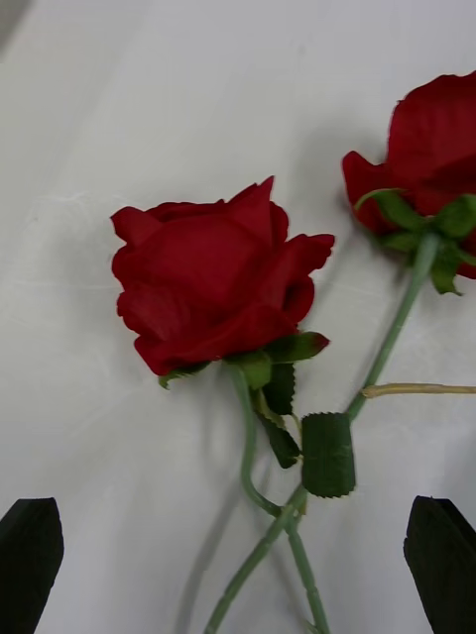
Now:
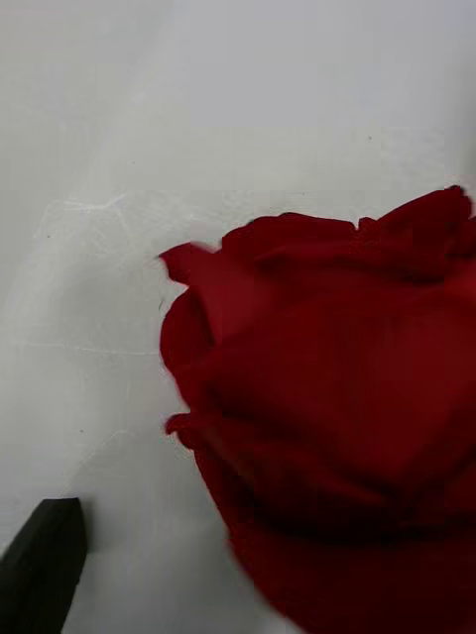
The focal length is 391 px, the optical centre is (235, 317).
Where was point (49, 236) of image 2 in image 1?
[37, 217]
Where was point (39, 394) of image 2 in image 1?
[34, 314]
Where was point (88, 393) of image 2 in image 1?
[66, 313]
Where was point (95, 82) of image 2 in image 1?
[62, 122]
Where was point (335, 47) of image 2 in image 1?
[213, 100]
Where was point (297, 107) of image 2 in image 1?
[190, 137]
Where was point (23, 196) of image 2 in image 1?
[19, 193]
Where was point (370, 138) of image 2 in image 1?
[236, 156]
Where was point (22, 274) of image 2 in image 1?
[21, 241]
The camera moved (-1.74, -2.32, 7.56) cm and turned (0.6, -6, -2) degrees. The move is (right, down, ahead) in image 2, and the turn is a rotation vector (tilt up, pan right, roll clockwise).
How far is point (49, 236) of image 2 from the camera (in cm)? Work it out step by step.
Match in image 1: (37, 217)
Lens distortion: small
With the camera's turn undone = (37, 217) rotated by (-0.6, 6, 2) degrees = (90, 220)
Shift in x = 90 − 49 = 41 px
Pixels from centre = 90 − 235 = -145 px
Depth = (focal length × move right − pixels from centre × move ahead) ÷ shift = (391 × (-1.74) − (-145) × 7.56) ÷ 41 = (-680.34 − (-1096.2)) ÷ 41 = 415.86 ÷ 41 = 10.1 cm
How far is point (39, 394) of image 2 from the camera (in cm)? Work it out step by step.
Match in image 1: (34, 314)
Lens distortion: small
With the camera's turn undone = (34, 314) rotated by (-0.6, 6, 2) degrees = (83, 312)
Shift in y = 312 − 394 = -82 px
Pixels from centre = 312 − 317 = -5 px
Depth = (focal length × move down − pixels from centre × move ahead) ÷ shift = (391 × (-2.32) − (-5) × 7.56) ÷ (-82) = (-907.12 − (-37.8)) ÷ (-82) = -869.32 ÷ (-82) = 10.6 cm
